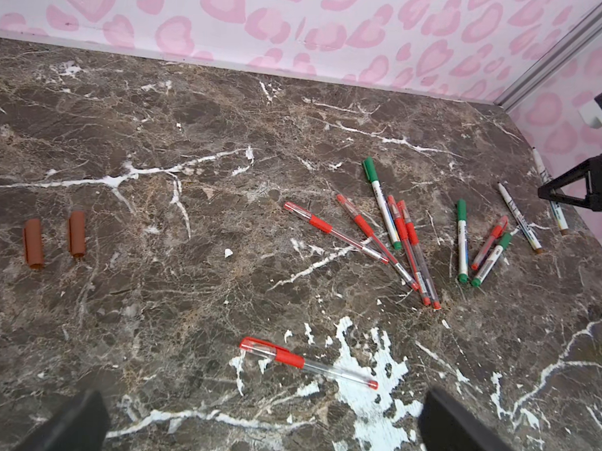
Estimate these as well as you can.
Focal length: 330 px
The straight-line distance between the gripper tips and the red pen at pixel 260,348 is 235 millimetres.
